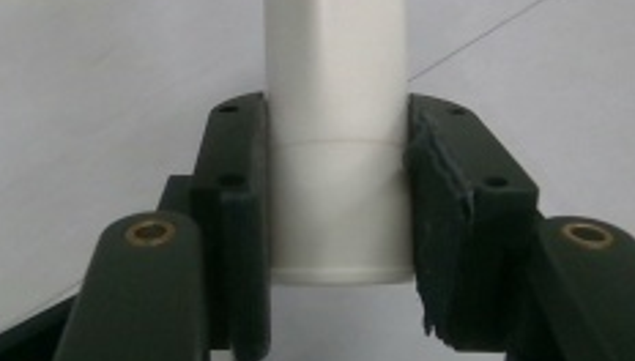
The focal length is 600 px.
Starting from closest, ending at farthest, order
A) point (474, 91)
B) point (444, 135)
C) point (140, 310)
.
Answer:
point (140, 310)
point (444, 135)
point (474, 91)

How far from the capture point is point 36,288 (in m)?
0.133

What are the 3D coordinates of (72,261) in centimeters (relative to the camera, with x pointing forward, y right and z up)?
(13.6, -5.7, -1.9)

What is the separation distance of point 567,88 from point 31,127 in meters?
0.149

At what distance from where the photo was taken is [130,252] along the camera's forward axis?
0.240ft

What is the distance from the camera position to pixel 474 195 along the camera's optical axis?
79 mm

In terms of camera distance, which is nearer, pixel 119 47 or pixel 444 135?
pixel 444 135

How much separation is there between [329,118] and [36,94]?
9.1 centimetres

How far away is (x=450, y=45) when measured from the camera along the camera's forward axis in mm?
176

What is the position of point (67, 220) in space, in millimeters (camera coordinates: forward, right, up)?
(139, -60, -10)

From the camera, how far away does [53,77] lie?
0.152m

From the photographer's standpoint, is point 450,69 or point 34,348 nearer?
point 34,348

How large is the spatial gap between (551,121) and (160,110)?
0.358 ft

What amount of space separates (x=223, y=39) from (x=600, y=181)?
0.112 meters

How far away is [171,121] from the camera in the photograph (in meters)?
0.153

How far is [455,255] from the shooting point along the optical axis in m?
0.082

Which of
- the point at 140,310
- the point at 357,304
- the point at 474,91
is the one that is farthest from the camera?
the point at 474,91

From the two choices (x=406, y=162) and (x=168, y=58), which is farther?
(x=168, y=58)

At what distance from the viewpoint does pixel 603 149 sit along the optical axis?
17.2cm

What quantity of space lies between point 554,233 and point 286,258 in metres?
0.042

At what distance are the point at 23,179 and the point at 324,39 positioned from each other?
87 millimetres

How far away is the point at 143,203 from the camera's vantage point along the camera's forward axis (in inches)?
5.67

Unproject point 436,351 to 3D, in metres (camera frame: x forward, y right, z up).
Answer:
(0.144, 0.029, -0.042)
